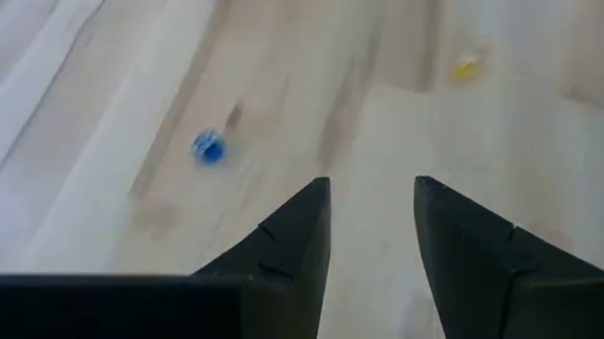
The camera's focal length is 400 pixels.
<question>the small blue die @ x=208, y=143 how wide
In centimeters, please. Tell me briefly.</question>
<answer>Edge to edge, the small blue die @ x=208, y=143 spans 2.1 cm.</answer>
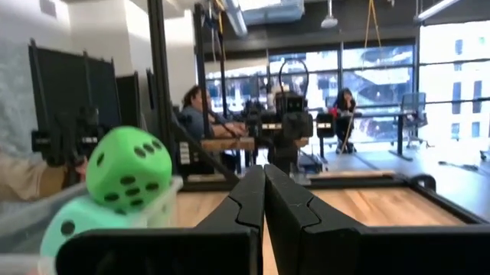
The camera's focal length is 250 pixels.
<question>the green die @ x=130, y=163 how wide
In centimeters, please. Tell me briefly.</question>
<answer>Edge to edge, the green die @ x=130, y=163 spans 10.4 cm.</answer>
